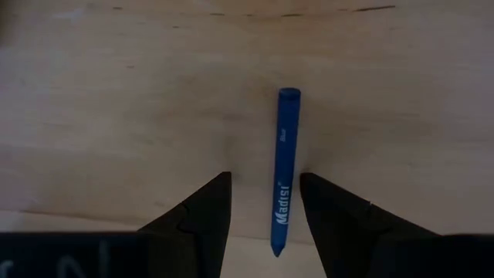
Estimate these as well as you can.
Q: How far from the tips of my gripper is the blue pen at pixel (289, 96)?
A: 4.1 centimetres
